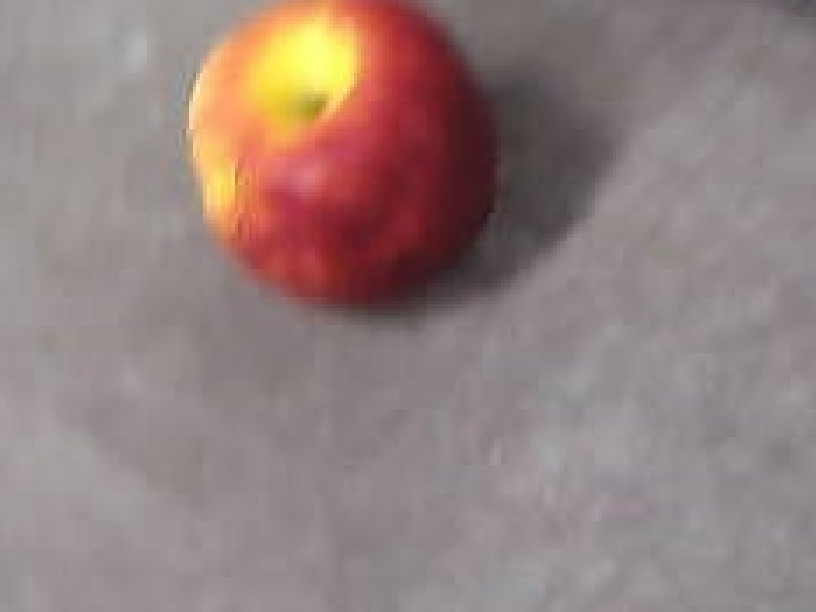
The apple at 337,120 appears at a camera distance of 35.4 centimeters.
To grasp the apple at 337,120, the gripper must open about 6.9 centimeters.
